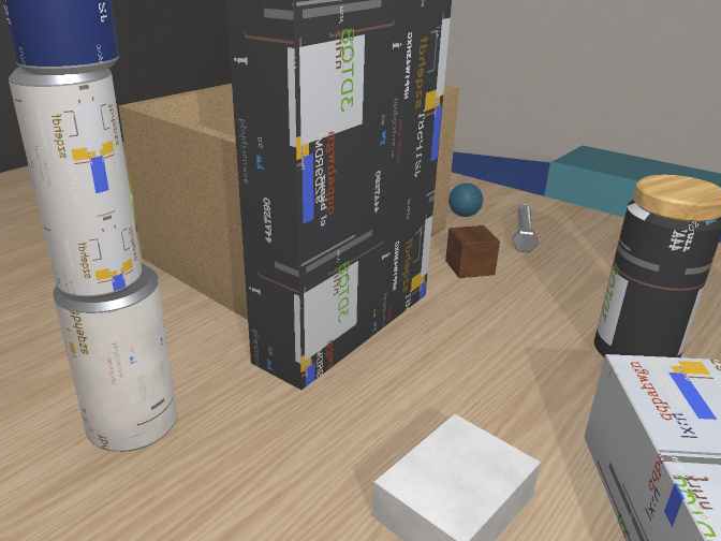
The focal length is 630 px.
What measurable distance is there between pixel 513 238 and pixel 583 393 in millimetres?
252

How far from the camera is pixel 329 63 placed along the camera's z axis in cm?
40.4

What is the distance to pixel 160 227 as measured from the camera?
634 millimetres

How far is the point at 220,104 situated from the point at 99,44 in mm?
378

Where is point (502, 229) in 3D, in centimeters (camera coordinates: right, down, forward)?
(17.3, -5.1, 78.0)

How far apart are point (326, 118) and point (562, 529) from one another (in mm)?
298

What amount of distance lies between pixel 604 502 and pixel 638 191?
0.739 ft

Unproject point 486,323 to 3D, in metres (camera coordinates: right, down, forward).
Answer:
(0.116, 0.049, 0.592)

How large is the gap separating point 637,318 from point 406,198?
0.206 m

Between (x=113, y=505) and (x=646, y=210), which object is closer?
(x=113, y=505)

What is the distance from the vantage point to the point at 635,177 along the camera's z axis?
211.4 cm

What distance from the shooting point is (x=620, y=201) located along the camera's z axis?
2.140 m

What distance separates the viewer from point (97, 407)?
0.407m

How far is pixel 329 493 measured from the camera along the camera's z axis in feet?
1.334

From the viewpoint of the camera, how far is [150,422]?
425 mm

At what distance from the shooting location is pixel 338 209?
462mm

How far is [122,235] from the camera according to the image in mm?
369

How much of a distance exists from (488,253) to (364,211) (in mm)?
214

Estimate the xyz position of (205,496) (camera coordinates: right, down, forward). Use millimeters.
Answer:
(-100, 146, 399)
